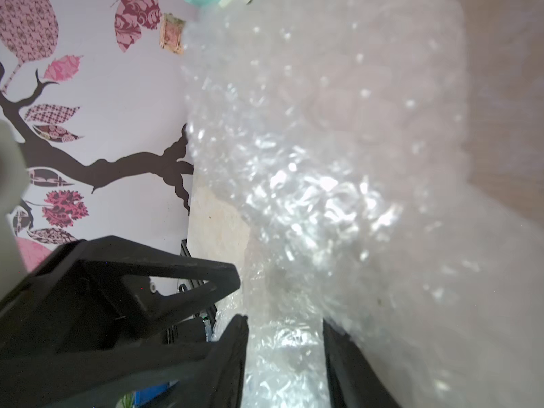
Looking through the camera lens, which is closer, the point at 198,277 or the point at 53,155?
the point at 198,277

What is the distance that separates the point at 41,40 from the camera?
482mm

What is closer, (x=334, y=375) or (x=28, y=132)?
(x=334, y=375)

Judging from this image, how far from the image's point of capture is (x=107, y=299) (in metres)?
0.140

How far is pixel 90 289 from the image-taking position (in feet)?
0.436

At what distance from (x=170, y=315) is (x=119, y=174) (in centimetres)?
57.4

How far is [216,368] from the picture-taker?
6.8 cm

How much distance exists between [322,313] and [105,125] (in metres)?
0.632

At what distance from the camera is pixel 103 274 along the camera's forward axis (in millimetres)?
132

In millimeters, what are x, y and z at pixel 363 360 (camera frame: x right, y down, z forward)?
(28, 44, 68)

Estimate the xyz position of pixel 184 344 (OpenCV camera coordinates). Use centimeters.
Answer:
(-3.7, 5.6, 10.1)

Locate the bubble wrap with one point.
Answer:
(318, 198)

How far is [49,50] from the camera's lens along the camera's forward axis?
49.0cm

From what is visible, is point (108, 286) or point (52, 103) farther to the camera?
point (52, 103)

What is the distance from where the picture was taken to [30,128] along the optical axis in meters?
0.506

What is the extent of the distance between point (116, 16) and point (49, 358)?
673 millimetres

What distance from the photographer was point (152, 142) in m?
0.620
